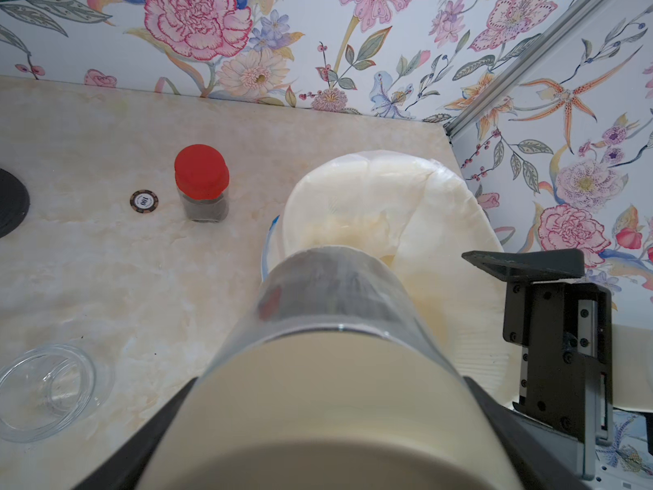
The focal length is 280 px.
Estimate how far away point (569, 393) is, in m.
0.186
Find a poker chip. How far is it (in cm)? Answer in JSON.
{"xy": [143, 201], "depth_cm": 46.1}
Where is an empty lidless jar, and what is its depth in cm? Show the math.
Location: (44, 390)
Edge pixels: (24, 353), (65, 427)
Apparent span = √((65 - 24)² + (427 - 353)²) = 85 px
True span ≈ 10.3 cm
Distance from the camera = focal length × true span / apparent span = 280 × 10.3 / 85 = 33.9 cm
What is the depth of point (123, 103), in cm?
50.3
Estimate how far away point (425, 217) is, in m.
0.354
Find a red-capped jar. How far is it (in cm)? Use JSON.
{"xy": [201, 187], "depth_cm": 37.6}
